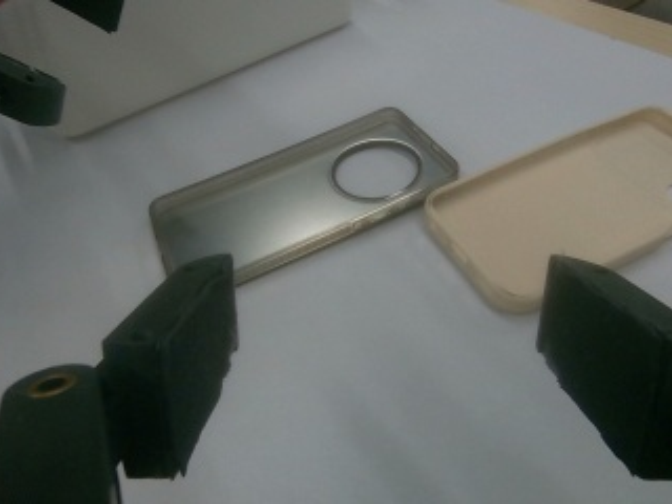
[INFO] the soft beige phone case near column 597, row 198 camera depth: 24.0 centimeters
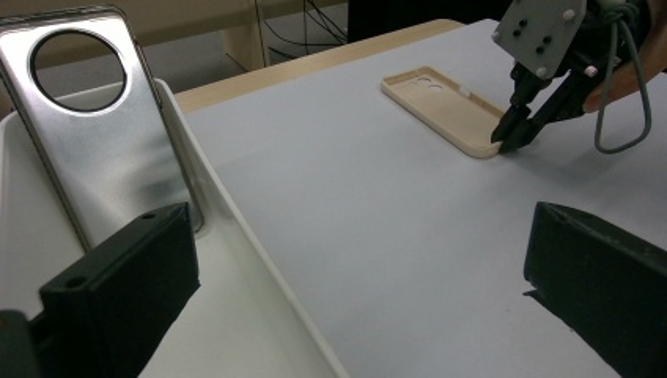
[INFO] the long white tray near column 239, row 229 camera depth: 15.5 centimeters
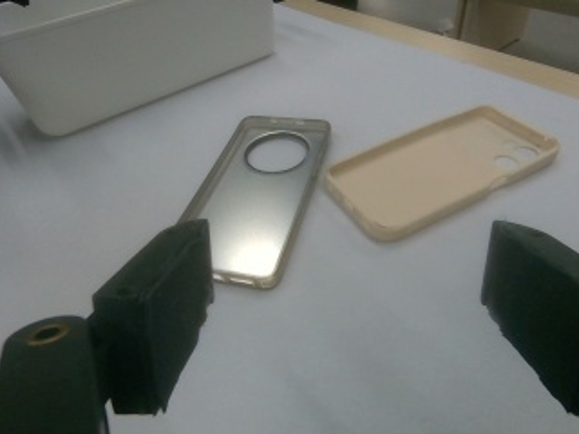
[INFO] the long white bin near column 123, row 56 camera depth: 36.4 centimeters
